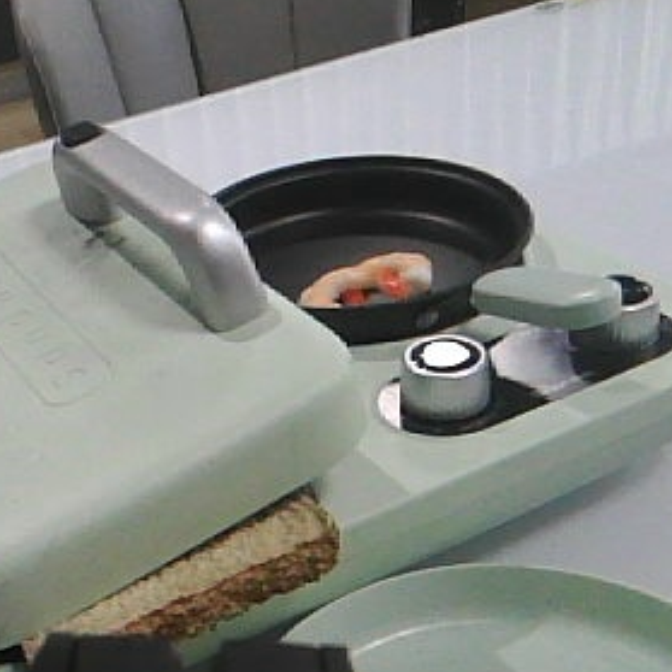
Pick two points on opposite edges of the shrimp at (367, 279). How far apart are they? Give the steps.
Physical span ≈ 5.8 cm
Opposite edges: (307, 287), (432, 271)
Span in the image = sqrt((432 - 307)^2 + (287 - 271)^2) = 126 px
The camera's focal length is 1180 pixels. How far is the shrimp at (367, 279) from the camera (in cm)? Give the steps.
Distance = focal length * physical span / span in the image = 1180 * 5.8 / 126 = 54.3 cm
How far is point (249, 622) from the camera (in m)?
0.406
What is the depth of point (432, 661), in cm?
42.2
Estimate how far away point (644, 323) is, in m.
0.471
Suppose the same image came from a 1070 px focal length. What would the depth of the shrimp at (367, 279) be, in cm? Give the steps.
Distance = focal length * physical span / span in the image = 1070 * 5.8 / 126 = 49.3 cm
